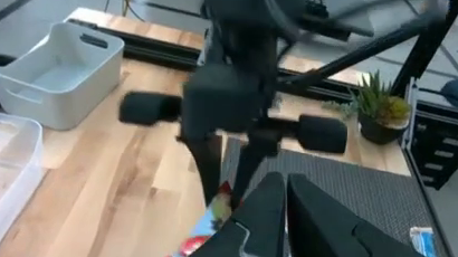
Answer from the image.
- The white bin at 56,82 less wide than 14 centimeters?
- no
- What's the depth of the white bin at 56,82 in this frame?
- 653 millimeters
